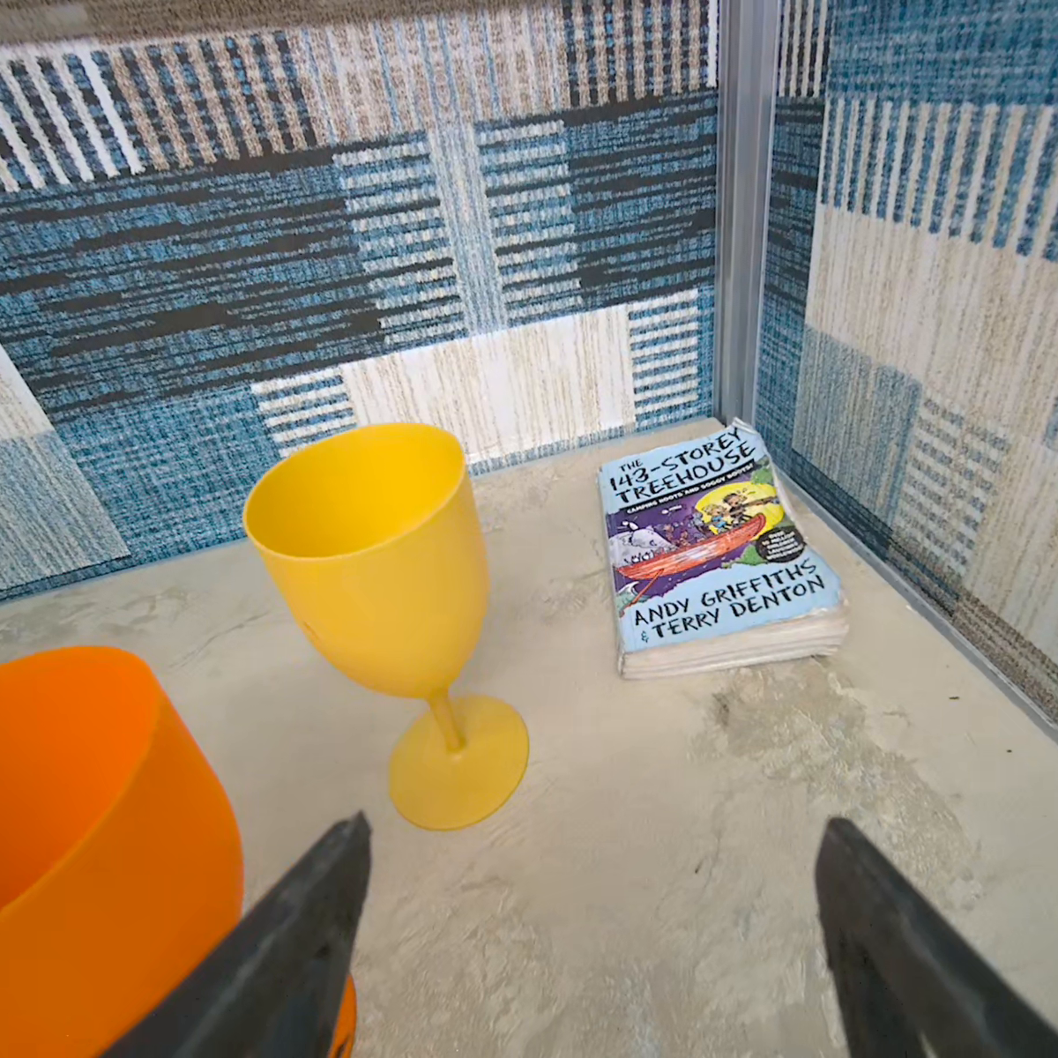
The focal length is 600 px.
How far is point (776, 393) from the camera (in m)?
0.551
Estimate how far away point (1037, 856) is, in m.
0.254
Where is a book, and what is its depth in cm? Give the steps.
Location: (727, 597)
Edges: (610, 562), (802, 535)
Size in the image = √((802 − 610)² + (562 − 535)²) = 194 px
True size ≈ 12.3 cm
Distance = focal length × true size ÷ size in the image = 600 × 12.3 ÷ 194 = 38.0 cm
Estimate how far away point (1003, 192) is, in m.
0.302
